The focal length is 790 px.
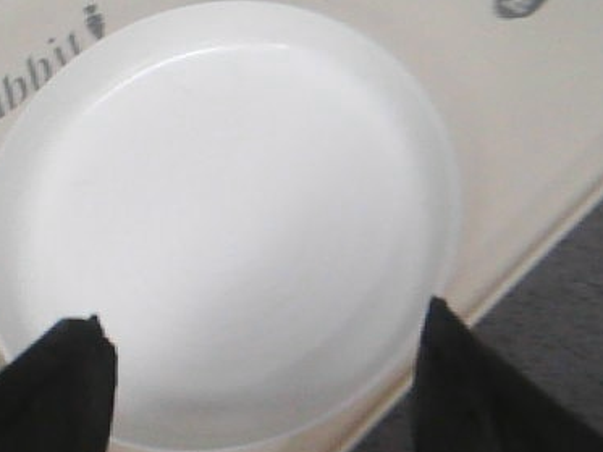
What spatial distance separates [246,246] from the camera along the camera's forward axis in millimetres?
309

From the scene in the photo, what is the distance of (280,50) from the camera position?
0.332 meters

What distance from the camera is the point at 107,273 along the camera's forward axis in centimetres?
31.0

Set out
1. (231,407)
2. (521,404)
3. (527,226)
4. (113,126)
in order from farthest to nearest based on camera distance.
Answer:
(113,126) > (527,226) > (231,407) > (521,404)

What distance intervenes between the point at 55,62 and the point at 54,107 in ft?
0.124

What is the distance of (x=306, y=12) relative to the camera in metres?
0.324

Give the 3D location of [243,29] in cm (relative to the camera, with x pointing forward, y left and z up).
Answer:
(33.2, 2.5, 8.3)

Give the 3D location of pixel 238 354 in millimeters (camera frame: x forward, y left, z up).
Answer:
(294, 23, -47)

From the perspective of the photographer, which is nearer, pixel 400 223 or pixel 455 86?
pixel 400 223

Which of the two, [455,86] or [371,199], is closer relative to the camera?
[371,199]

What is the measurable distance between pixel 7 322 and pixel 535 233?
0.201 metres

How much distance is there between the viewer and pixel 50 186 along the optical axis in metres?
0.321

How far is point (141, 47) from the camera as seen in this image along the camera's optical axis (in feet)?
1.086

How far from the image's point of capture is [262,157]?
32.2 cm

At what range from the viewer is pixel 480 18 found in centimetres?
34.2

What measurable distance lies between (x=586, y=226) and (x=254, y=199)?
127mm

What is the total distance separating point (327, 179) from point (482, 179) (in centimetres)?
6.1

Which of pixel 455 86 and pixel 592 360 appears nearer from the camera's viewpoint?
pixel 592 360

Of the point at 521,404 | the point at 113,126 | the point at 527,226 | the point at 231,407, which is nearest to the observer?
the point at 521,404

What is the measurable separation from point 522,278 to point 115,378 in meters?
0.210

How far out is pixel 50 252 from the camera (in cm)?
31.4

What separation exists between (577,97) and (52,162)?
0.216 meters

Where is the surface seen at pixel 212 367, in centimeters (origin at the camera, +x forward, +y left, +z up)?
(29.3, 3.3, -5.2)
